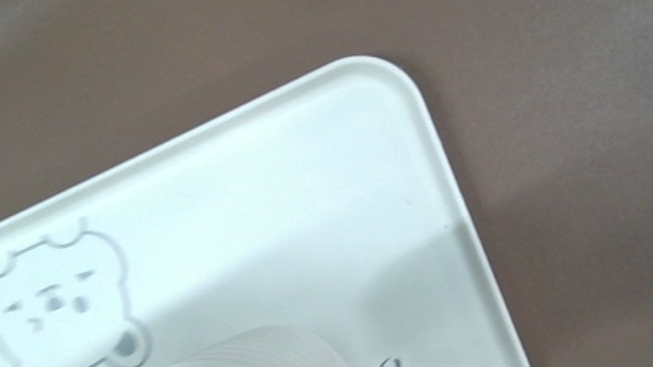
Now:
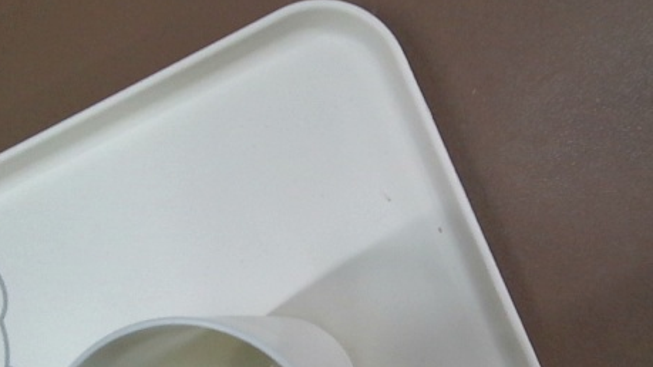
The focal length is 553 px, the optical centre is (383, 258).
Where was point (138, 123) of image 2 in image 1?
[224, 140]
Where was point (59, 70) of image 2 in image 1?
[162, 97]
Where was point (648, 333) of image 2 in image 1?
[591, 303]
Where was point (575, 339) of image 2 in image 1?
[540, 306]
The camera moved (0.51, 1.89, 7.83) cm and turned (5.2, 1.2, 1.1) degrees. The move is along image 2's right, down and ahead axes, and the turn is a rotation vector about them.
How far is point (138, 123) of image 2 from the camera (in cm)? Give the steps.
Same point in image 1: (224, 140)
Lens distortion: small
Corrected for the turn = (224, 140) rotated by (-5.2, -1.2, -1.1) degrees = (212, 194)
Disparity in x = 212 - 138 = 74 px
Pixels from centre = 212 - 383 = -171 px
Depth = (focal length * move right - pixels from centre * move ahead) / disparity = (553 * 0.51 - (-171) * 7.83) / 74 = (282.03 - (-1338.93)) / 74 = 1620.96 / 74 = 21.9 cm
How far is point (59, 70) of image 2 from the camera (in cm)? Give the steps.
Same point in image 1: (162, 97)
Lens distortion: small
Corrected for the turn = (162, 97) rotated by (-5.2, -1.2, -1.1) degrees = (151, 153)
Disparity in x = 151 - 59 = 92 px
Pixels from centre = 151 - 383 = -232 px
Depth = (focal length * move right - pixels from centre * move ahead) / disparity = (553 * 0.51 - (-232) * 7.83) / 92 = (282.03 - (-1816.56)) / 92 = 2098.59 / 92 = 22.8 cm
